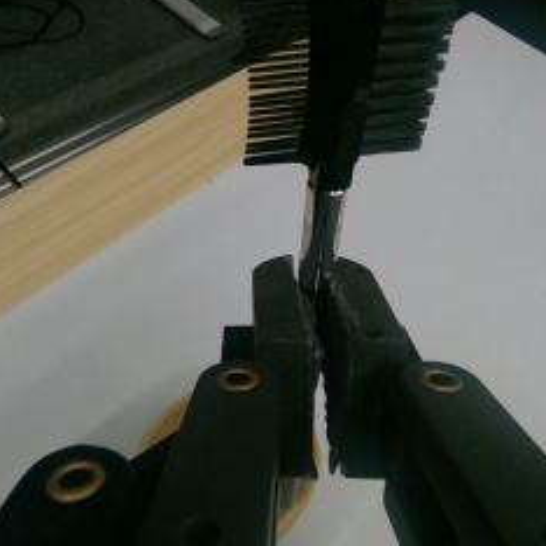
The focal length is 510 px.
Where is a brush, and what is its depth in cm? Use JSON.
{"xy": [348, 43], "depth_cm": 7.4}
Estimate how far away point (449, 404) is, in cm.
6.8
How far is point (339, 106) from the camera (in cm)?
8.0
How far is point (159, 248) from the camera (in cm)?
35.1
